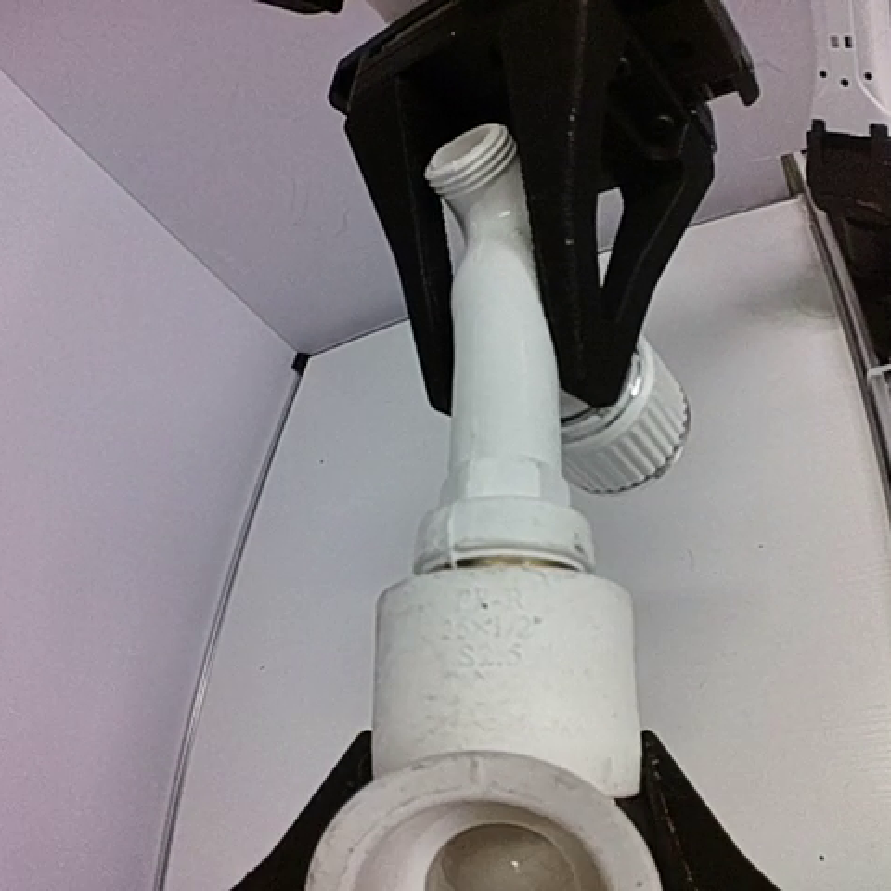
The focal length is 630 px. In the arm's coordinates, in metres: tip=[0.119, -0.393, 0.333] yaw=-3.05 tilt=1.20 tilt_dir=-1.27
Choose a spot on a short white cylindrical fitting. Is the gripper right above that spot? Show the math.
Short white cylindrical fitting: pixel (498, 658)
Going straight down, the gripper lands at: (515, 754)
Offset right in the picture ≈ 0.015 m, after correcting for the viewing angle (in raw pixels, the point is left of the landing spot)
Offset up in the picture ≈ 0.005 m
Picture right, in the arm's axes = (cos(yaw), sin(yaw)) = (cos(-3.05), sin(-3.05)) = (-0.996, -0.091)
Picture up, in the arm's axes = (-sin(yaw), cos(yaw)) = (0.091, -0.996)
Move = offset right * picture right + offset up * picture up = 0.015 * (-0.996, -0.091) + 0.005 * (0.091, -0.996) = (-0.014, -0.006) m
Target = tip + move = (0.119, -0.393) + (-0.014, -0.006) = (0.105, -0.399) m
Distance to move = sqrt((-0.014)^2 + (-0.006)^2) = 0.015 m
Lined up (within 0.02 m)? 0.015 < 0.02, so yes
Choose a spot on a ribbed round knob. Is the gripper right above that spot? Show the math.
Ribbed round knob: pixel (622, 446)
Going straight down, the gripper lands at: (515, 754)
Offset right in the picture ≈ 0.021 m
Offset up in the picture ≈ 0.063 m
Picture right, in the arm's axes = (cos(yaw), sin(yaw)) = (cos(-3.05), sin(-3.05)) = (-0.996, -0.091)
Picture up, in the arm's axes = (-sin(yaw), cos(yaw)) = (0.091, -0.996)
Move = offset right * picture right + offset up * picture up = 0.021 * (-0.996, -0.091) + 0.063 * (0.091, -0.996) = (-0.015, -0.065) m
Target = tip + move = (0.119, -0.393) + (-0.015, -0.065) = (0.104, -0.458) m
Distance to move = sqrt((-0.015)^2 + (-0.065)^2) = 0.067 m
Lined up (within 0.02 m)? 0.067 >= 0.02, so no
